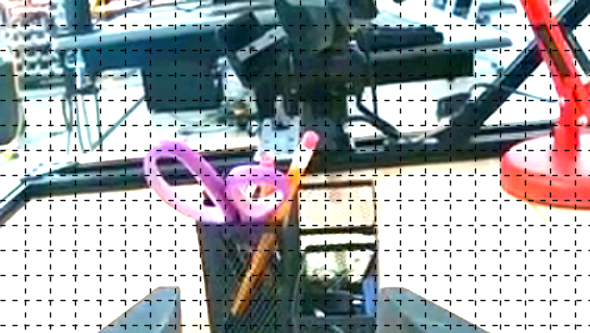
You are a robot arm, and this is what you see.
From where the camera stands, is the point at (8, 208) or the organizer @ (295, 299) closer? The organizer @ (295, 299)
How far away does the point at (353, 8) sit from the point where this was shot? 27.2 inches
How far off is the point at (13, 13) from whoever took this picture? 147.0 inches
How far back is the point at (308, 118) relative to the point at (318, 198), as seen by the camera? 8.6 inches
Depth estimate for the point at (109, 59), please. 42.4 inches
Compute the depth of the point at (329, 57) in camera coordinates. 28.4 inches
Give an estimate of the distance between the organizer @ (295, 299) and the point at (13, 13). 152.1 inches
